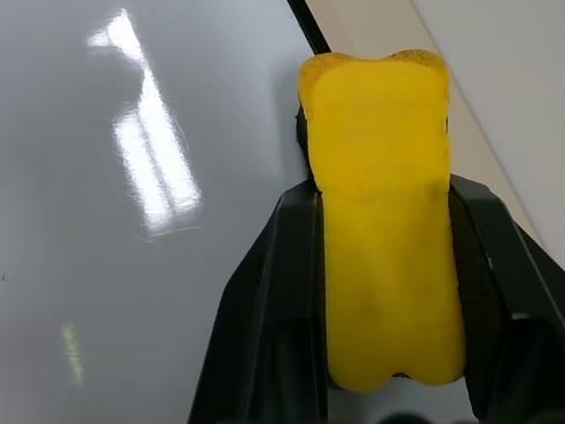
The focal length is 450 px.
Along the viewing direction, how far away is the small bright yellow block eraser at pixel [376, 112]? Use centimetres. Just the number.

9.0

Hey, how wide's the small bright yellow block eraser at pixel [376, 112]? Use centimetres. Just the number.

2.3

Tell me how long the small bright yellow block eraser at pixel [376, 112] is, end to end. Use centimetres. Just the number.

5.9

